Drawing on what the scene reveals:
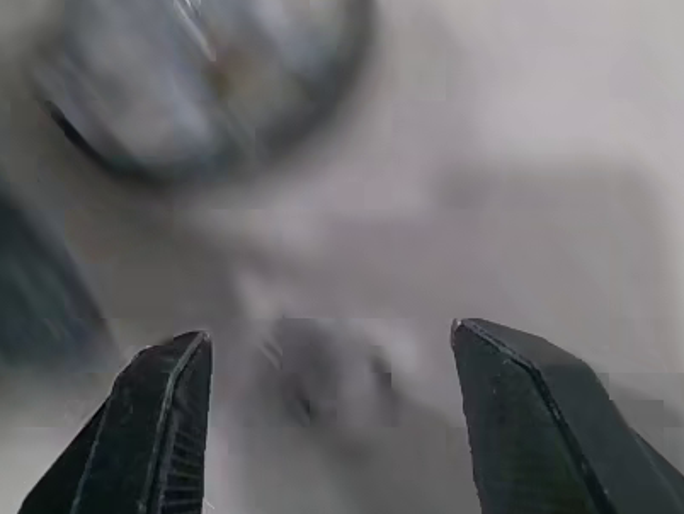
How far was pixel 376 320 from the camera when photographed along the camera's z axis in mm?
141

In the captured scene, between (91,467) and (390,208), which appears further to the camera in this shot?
(390,208)

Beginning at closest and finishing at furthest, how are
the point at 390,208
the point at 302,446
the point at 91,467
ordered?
the point at 91,467
the point at 302,446
the point at 390,208

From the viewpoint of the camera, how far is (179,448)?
0.073 metres

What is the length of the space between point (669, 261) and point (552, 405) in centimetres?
8.6

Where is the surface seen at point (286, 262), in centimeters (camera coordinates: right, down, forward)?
(-1.2, 0.1, 14.8)

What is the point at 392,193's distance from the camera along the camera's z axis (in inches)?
6.09

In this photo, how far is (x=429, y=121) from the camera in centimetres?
16.2

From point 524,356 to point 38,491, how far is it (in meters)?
0.057

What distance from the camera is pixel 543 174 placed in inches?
6.12

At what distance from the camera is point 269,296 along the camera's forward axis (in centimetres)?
14.4

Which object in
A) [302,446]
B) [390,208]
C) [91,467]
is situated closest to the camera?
[91,467]

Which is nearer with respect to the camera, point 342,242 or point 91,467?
point 91,467

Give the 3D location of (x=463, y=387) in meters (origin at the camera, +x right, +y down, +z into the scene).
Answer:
(0.019, 0.021, 0.110)

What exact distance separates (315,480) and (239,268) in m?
0.049

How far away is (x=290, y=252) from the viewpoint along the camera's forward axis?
14.9 centimetres

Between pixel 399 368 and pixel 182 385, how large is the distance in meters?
0.064

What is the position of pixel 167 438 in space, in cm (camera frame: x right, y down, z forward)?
(-1.9, 1.9, 7.0)

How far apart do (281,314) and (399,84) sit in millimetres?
64

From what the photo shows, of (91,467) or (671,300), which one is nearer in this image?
(91,467)

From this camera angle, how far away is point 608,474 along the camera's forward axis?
0.065m

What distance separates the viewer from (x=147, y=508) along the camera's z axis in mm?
61

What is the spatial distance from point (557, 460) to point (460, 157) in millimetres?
99
